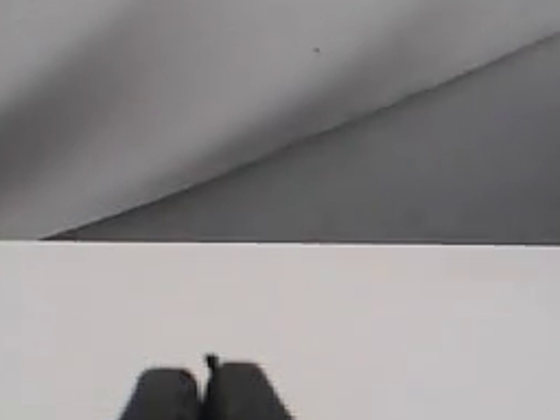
In camera coordinates, point (528, 351) has a depth of 0.61 metres.
Going straight from point (241, 20) to point (449, 101) covers 0.22 metres.
In camera coordinates, point (230, 117) has a depth of 1.00 metres.
Point (241, 20) sits 0.96 metres from the camera.
Between point (108, 307) and point (189, 112), the one closer to the camera is point (108, 307).
The depth at point (449, 101) is 1.05 metres.
